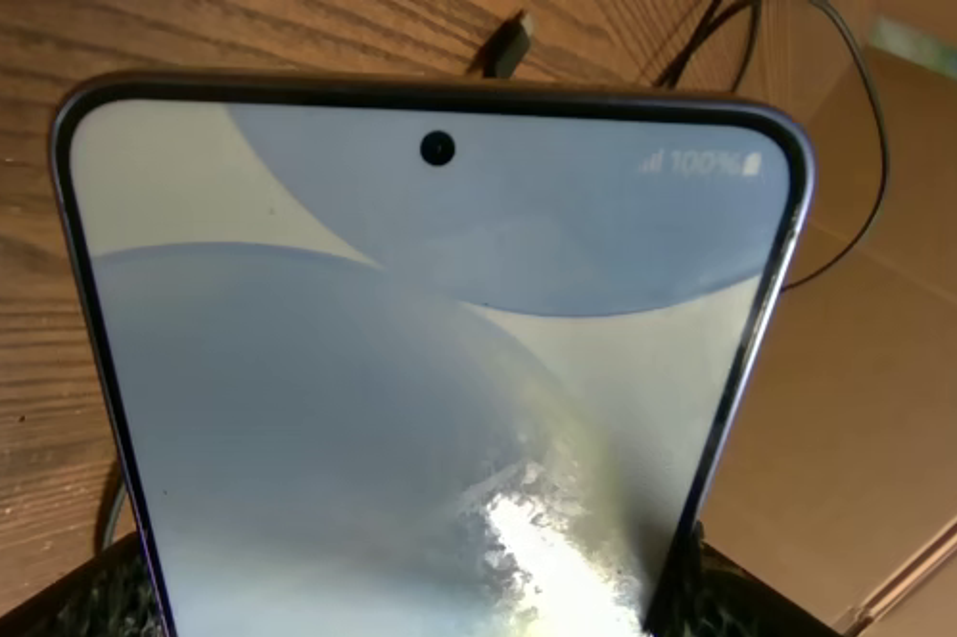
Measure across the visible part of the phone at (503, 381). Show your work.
Physical size: about 7.4 cm
Edges: (102, 381), (746, 381)
Size in pixels = 746 - 102 = 644 px
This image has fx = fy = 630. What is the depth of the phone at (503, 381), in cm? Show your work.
Distance from the camera = focal length * physical size / size in pixels = 630 * 7.4 / 644 = 7.2 cm
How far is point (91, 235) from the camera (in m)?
0.062
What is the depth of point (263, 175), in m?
0.060
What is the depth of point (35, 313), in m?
0.150
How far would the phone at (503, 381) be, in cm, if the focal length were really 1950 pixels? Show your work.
Distance from the camera = focal length * physical size / size in pixels = 1950 * 7.4 / 644 = 22.4 cm
